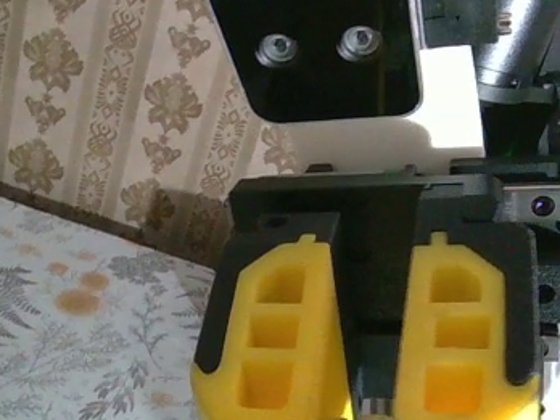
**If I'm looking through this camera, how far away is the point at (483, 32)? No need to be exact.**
~13 centimetres

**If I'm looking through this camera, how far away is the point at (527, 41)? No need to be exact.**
~20 centimetres

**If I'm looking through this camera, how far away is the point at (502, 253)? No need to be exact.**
~13 centimetres

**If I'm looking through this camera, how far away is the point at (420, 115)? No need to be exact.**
~15 centimetres

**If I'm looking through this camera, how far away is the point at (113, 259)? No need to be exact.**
~71 centimetres

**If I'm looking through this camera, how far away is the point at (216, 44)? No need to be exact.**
~70 centimetres

